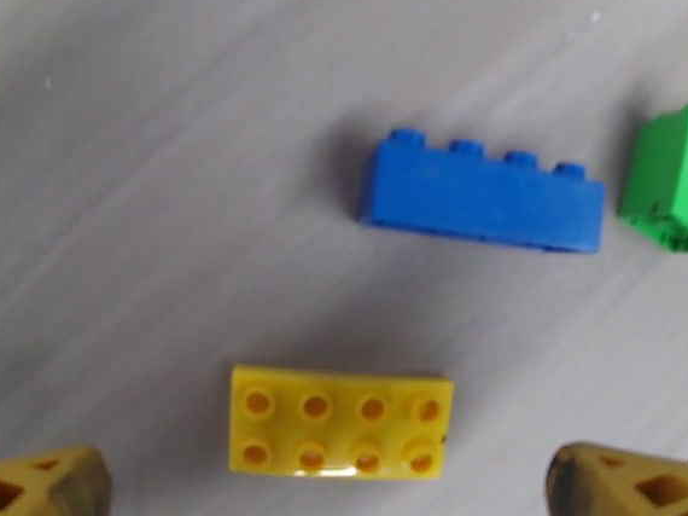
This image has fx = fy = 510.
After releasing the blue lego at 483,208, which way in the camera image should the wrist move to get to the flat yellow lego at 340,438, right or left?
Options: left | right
left
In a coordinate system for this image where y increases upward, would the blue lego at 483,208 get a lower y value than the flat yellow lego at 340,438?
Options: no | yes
no
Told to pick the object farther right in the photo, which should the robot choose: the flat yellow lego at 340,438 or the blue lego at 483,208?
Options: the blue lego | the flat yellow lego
the blue lego
